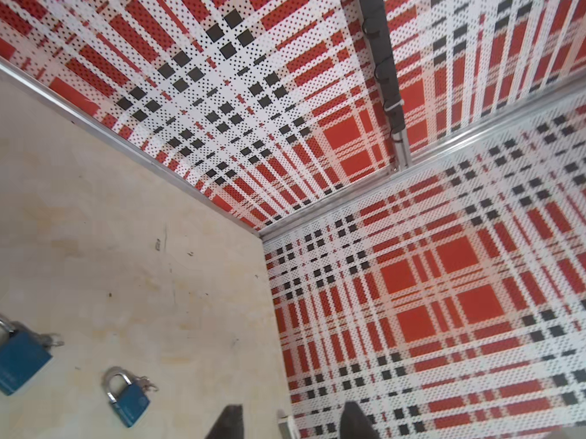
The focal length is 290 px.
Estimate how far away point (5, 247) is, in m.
0.311
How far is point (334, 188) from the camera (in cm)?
83.0
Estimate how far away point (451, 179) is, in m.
0.738
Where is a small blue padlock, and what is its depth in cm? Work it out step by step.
Position in the image: (128, 403)
Endpoints: (104, 377), (146, 409)
Span in the image = √((146 − 104)² + (409 − 377)²) = 53 px
Actual span ≈ 6.3 cm
Distance from the camera = focal length × actual span ÷ span in the image = 290 × 6.3 ÷ 53 = 34.5 cm
